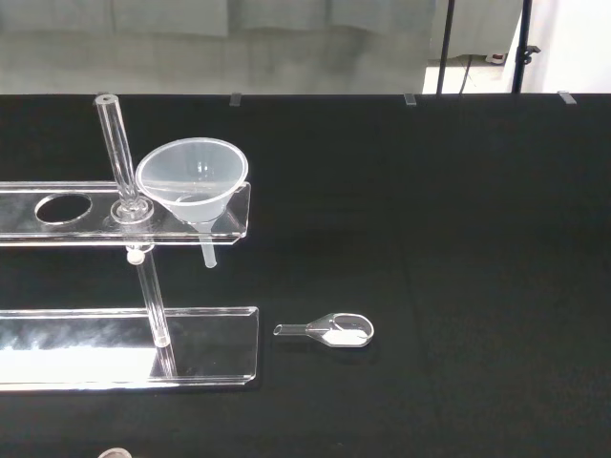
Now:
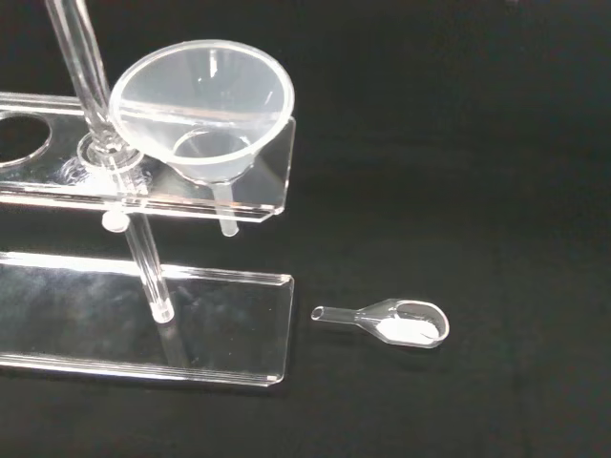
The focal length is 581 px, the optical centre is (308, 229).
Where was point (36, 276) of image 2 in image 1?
[62, 324]
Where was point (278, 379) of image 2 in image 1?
[252, 376]
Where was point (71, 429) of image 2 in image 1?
[99, 425]
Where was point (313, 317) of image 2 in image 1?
[274, 333]
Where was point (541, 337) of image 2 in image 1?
[441, 334]
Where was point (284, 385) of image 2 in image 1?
[256, 383]
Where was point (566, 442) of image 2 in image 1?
[462, 401]
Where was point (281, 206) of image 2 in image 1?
[245, 231]
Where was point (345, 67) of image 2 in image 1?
[288, 162]
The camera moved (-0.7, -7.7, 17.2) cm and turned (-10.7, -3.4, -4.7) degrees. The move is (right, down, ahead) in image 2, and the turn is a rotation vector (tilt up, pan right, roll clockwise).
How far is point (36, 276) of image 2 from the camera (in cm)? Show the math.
Same point in image 1: (62, 324)
Lens distortion: small
With the camera's turn undone = (62, 324) rotated by (10.7, 3.4, 4.7) degrees = (102, 195)
Shift in y = 195 - 276 = -81 px
Pixels from centre = 195 - 229 = -34 px
Depth = (focal length * move down - pixels from centre * move ahead) / shift = (581 * (-7.7) - (-34) * 17.2) / (-81) = (-4473.7 - (-584.8)) / (-81) = -3888.9 / (-81) = 48.0 cm
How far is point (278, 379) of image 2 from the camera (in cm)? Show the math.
Same point in image 1: (252, 376)
Lens distortion: small
With the camera's turn undone = (252, 376) rotated by (10.7, 3.4, 4.7) degrees = (281, 261)
Shift in y = 261 - 379 = -118 px
Pixels from centre = 261 - 229 = 32 px
Depth = (focal length * move down - pixels from centre * move ahead) / shift = (581 * (-7.7) - 32 * 17.2) / (-118) = (-4473.7 - 550.4) / (-118) = -5024.1 / (-118) = 42.6 cm
